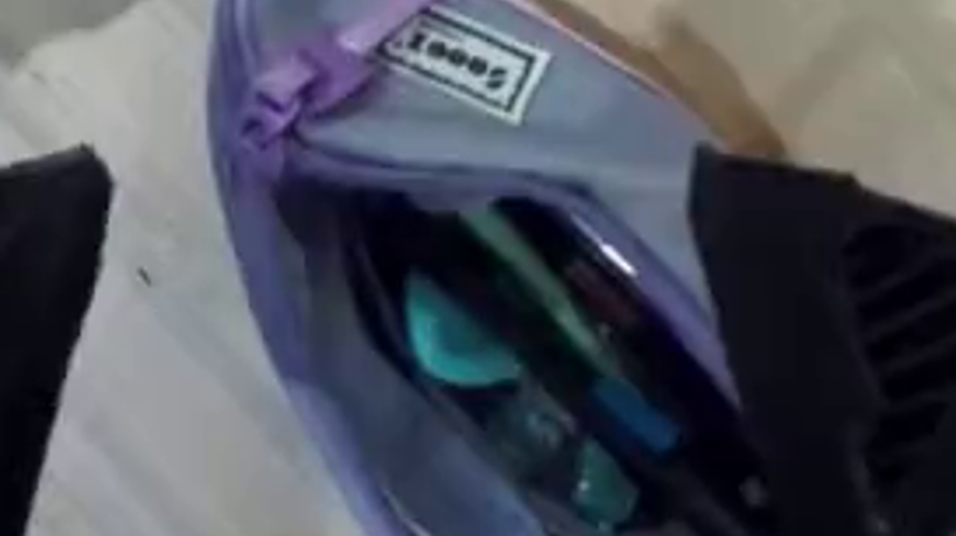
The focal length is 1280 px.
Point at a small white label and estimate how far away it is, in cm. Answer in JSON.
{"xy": [449, 54], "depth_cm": 29.0}
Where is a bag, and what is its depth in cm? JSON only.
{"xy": [449, 152], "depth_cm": 26.5}
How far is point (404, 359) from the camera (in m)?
0.308
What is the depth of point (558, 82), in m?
0.291
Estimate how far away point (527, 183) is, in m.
0.259
